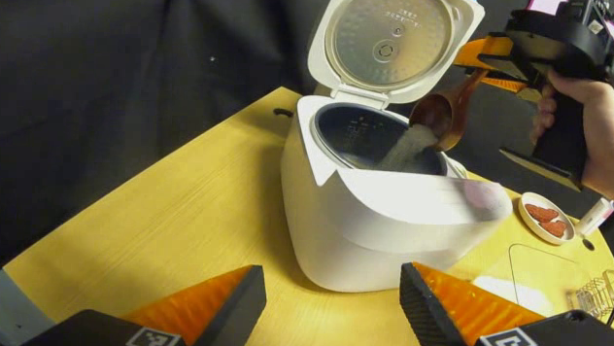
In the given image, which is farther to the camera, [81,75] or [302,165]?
[81,75]

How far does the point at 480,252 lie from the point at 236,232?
445 mm

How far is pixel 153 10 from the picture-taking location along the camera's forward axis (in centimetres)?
66.6

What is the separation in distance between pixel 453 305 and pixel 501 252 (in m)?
0.554

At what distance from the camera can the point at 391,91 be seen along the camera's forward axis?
19.73 inches

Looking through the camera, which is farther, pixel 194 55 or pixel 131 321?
pixel 194 55

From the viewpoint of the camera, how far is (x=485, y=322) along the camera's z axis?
0.089m

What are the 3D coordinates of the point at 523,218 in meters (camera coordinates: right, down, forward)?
(0.541, 0.154, 0.646)

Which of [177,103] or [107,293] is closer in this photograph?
[107,293]

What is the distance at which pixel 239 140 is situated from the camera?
0.582 metres

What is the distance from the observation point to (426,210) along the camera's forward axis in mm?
256

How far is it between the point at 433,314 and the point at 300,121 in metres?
0.333

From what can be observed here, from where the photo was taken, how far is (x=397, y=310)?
1.207ft

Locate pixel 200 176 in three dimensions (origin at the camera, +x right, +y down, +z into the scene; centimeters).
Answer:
(-16.7, 1.0, 46.8)

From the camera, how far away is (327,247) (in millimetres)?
295

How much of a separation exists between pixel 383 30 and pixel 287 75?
492 millimetres

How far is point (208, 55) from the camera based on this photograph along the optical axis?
2.738 feet

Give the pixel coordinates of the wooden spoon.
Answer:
[446, 111]
